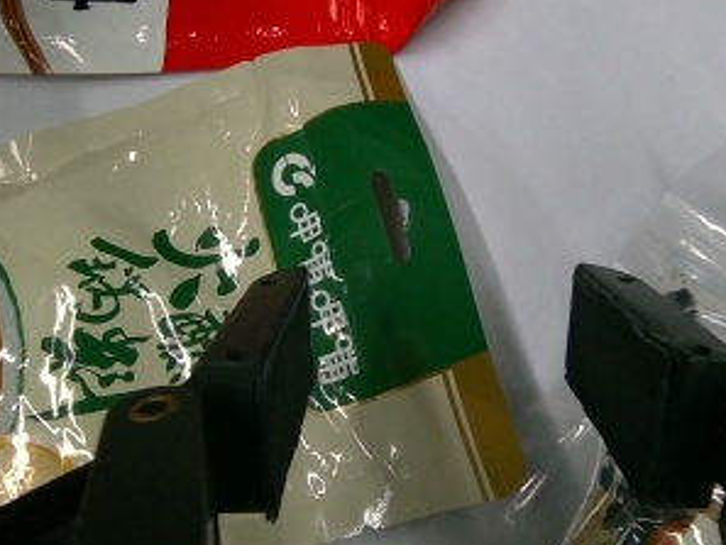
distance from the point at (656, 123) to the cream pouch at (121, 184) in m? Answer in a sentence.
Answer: It's about 0.149 m.
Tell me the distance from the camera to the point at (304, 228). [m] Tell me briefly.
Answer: Looks like 0.137 m.
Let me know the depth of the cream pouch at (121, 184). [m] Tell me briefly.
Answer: Close to 0.157 m.
